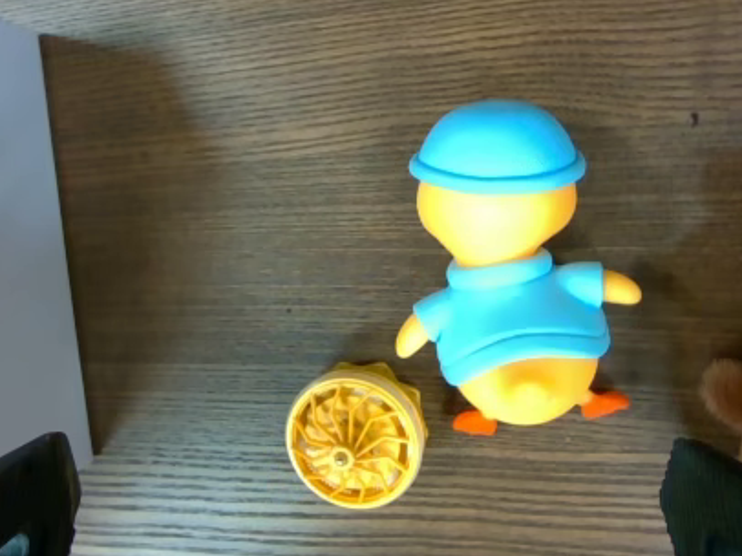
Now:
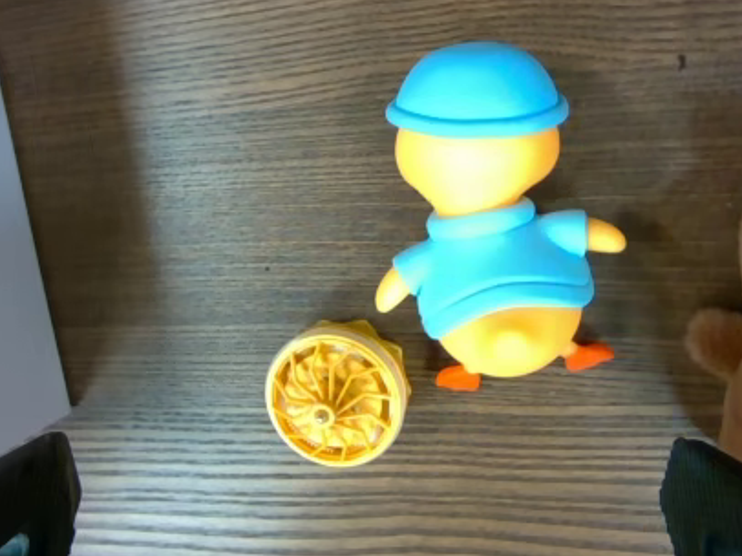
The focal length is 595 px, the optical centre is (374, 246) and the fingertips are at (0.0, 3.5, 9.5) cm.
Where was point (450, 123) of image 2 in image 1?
[471, 179]
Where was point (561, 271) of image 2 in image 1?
[578, 322]
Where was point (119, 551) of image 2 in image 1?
out of view
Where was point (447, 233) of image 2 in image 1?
[467, 283]
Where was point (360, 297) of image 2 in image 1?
[380, 340]
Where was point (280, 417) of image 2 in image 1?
[299, 458]
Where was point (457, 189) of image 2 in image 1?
[477, 241]
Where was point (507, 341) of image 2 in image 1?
[525, 390]
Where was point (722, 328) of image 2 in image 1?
[737, 380]
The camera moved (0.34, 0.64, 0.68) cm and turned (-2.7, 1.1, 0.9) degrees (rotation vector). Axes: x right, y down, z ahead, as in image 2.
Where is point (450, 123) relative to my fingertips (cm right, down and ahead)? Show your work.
In image 1: (471, 179)
Lens distortion: small
With the camera's turn undone = (471, 179) rotated by (2.7, -1.1, -0.9) degrees = (459, 149)
Shift in y = 149 - 123 = 26 px
Pixels from centre = 149 - 246 = -97 px
Depth = (focal length * move down - pixels from centre * move ahead) / shift = (595 * 0.64 - (-97) * 0.68) / 26 = (380.8 - (-65.96)) / 26 = 446.76 / 26 = 17.2 cm
Right of the camera = (x - centre x) * depth / focal length = (450 - 374) * 17.2 / 595 = 2.2 cm
Down from the camera = (y - centre y) * depth / focal length = (123 - 246) * 17.2 / 595 = -3.6 cm
Offset = (right, down, depth) - fingertips = (2.2, -3.6, 17.2) - (0.0, 3.5, 9.5) = (2.2, -7.1, 7.7) cm
Between the fingers? no
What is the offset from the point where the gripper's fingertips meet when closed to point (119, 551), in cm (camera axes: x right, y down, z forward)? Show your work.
In image 1: out of view, so can't triangulate
Depth: about 26.6 cm
Right of the camera: about -11.5 cm
Down from the camera: about 13.8 cm
Offset = (right, down, depth) - fingertips = (-11.5, 13.8, 26.6) - (0.0, 3.5, 9.5) = (-11.5, 10.3, 17.1) cm
Between the fingers? no
